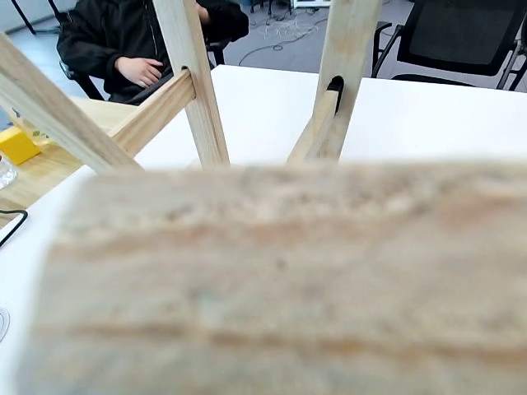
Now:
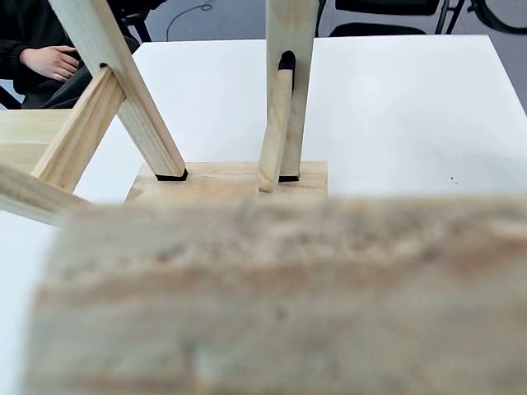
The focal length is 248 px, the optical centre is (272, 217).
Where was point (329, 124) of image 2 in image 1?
[367, 150]
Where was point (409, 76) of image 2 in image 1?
[454, 120]
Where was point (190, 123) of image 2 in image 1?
[242, 131]
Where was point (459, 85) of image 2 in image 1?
[503, 135]
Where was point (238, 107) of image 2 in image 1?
[286, 124]
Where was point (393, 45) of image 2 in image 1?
[443, 92]
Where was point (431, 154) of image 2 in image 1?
hidden
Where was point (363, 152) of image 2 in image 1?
hidden
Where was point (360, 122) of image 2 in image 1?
[397, 152]
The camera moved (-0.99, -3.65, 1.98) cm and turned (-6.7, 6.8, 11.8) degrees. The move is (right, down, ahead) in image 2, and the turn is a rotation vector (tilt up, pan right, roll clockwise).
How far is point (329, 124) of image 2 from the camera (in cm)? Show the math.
Match in image 1: (367, 150)
Lens distortion: small
With the camera's turn undone = (367, 150) rotated by (6.7, -6.8, -11.8) degrees = (319, 105)
Parallax in y = 105 − 124 = -19 px
Pixels from centre = 105 − 217 = -112 px
Depth = (focal length × move down − pixels from centre × move ahead) / parallax = (248 × (-3.65) − (-112) × 1.98) / (-19) = (-905.2 − (-221.76)) / (-19) = -683.44 / (-19) = 36.0 cm
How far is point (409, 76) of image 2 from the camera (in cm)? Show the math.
Match in image 1: (454, 120)
Lens distortion: small
With the camera's turn undone = (454, 120) rotated by (6.7, -6.8, -11.8) degrees = (396, 61)
Parallax in y = 61 − 76 = -15 px
Pixels from centre = 61 − 217 = -156 px
Depth = (focal length × move down − pixels from centre × move ahead) / parallax = (248 × (-3.65) − (-156) × 1.98) / (-15) = (-905.2 − (-308.88)) / (-15) = -596.32 / (-15) = 39.8 cm
